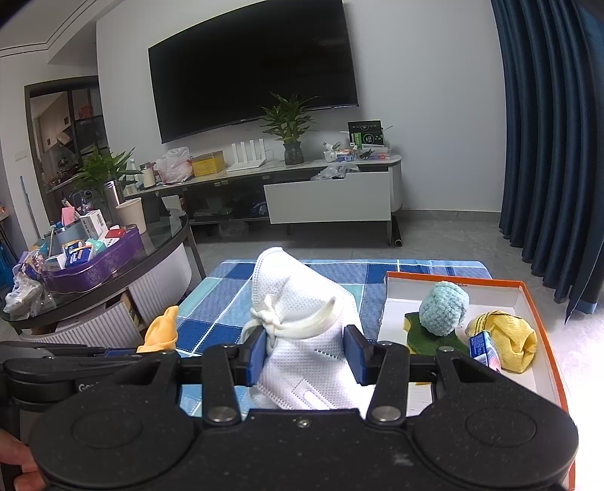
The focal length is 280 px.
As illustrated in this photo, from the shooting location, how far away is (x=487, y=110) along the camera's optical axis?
118.6cm

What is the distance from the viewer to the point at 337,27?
1139 mm

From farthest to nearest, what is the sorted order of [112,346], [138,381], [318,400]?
[112,346], [318,400], [138,381]

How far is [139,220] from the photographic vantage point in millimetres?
755

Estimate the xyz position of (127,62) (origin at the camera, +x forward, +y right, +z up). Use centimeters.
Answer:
(147.6, -142.9, 163.5)

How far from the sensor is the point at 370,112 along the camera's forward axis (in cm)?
141.4

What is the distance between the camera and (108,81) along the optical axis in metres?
1.590

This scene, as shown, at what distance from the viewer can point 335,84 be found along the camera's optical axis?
131.7cm

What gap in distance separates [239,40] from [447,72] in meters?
1.233

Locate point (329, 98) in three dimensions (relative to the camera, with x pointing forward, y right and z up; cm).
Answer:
(136.4, 13.9, 92.0)

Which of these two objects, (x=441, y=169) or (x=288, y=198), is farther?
(x=441, y=169)

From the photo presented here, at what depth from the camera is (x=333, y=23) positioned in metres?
1.132

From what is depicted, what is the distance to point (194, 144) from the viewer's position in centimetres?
173.8

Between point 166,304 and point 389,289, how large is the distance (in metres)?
0.614

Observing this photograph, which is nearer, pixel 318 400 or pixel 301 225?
pixel 318 400

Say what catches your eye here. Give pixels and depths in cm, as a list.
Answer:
- teal knitted ball (443, 308): 27.3 cm
- yellow cloth (509, 336): 25.9 cm
- orange-rimmed tray (540, 329): 25.4 cm

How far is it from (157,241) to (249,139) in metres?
1.189

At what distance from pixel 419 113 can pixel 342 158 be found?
0.574 meters
